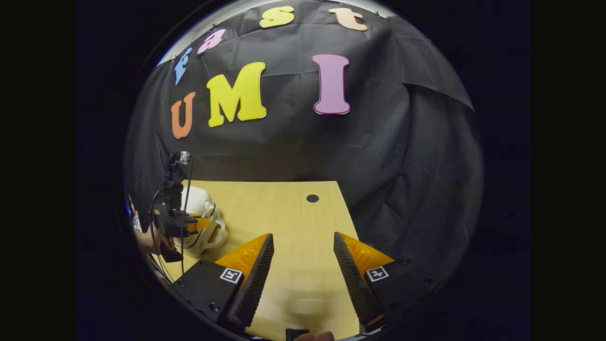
What's the depth of the point at x=304, y=80 in this frame? No need to be exact.
22 inches
What is the distance between the camera and the point at x=200, y=162? No need to be exact.
30 inches
the depth at the point at x=366, y=167? No need to be exact.
32 inches
